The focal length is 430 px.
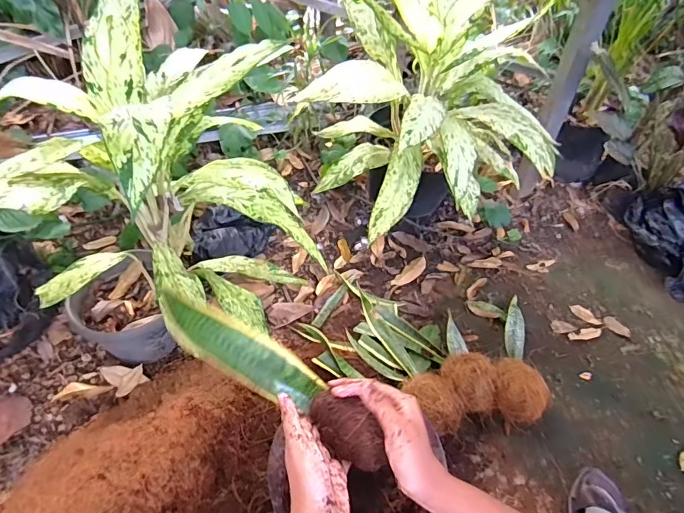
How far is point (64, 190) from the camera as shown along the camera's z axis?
56.6 centimetres

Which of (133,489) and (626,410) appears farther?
(626,410)

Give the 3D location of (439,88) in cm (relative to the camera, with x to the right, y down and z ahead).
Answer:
(22.9, -40.0, 103.4)

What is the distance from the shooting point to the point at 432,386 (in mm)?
849

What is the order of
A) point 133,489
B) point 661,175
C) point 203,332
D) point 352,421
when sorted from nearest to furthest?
point 352,421 < point 203,332 < point 133,489 < point 661,175

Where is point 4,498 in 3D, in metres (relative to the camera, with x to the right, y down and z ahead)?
(-0.624, 0.447, 0.777)

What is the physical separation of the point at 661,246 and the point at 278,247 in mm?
1021

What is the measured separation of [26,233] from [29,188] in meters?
0.524

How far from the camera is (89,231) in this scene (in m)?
1.185

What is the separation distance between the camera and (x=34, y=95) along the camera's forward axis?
0.589 m

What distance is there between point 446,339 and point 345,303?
10.60 inches

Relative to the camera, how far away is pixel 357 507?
0.716 meters

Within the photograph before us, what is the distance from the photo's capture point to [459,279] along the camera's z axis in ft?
3.873

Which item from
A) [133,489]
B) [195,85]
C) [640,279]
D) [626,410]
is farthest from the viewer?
[640,279]

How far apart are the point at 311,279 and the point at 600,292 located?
2.468ft

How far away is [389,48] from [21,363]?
1.089 meters

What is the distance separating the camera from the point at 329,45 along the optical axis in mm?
1758

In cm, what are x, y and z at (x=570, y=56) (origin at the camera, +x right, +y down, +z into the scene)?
(57.8, -50.9, 111.6)

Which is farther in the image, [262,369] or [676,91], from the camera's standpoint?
[676,91]

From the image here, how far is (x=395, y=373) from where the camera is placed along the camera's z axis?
956mm

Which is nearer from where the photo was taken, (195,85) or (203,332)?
(203,332)

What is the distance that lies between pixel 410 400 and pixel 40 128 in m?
1.460

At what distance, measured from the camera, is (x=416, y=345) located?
1.005 m
